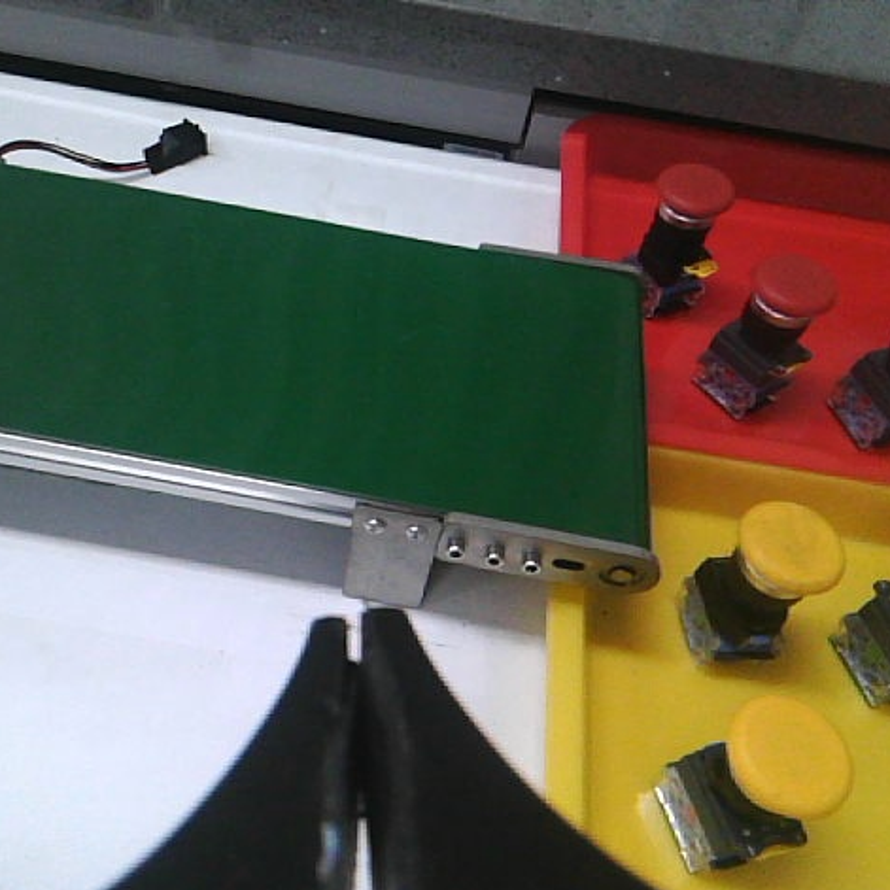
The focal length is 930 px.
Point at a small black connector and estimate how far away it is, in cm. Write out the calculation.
Position in the image: (182, 142)
Opposite edges: (146, 158), (203, 133)
Span in pixels = √((203 − 146)² + (158 − 133)²) = 62 px
Actual span ≈ 3.8 cm
Depth = focal length × actual span / span in pixels = 930 × 3.8 / 62 = 57.0 cm
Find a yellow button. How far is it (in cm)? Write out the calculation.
Position in the image: (787, 756)
Opposite edges: (749, 798), (826, 720)
Span in pixels = √((826 − 749)² + (798 − 720)²) = 110 px
Actual span ≈ 3.6 cm
Depth = focal length × actual span / span in pixels = 930 × 3.6 / 110 = 30.4 cm
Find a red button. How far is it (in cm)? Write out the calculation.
Position in the image: (694, 189)
Opposite edges: (658, 190), (734, 190)
Span in pixels = 734 − 658 = 76 px
Actual span ≈ 3.6 cm
Depth = focal length × actual span / span in pixels = 930 × 3.6 / 76 = 44.1 cm
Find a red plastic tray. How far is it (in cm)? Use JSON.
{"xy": [879, 218], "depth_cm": 57.8}
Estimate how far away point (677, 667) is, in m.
0.387
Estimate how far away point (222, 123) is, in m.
0.593
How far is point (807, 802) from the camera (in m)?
0.281
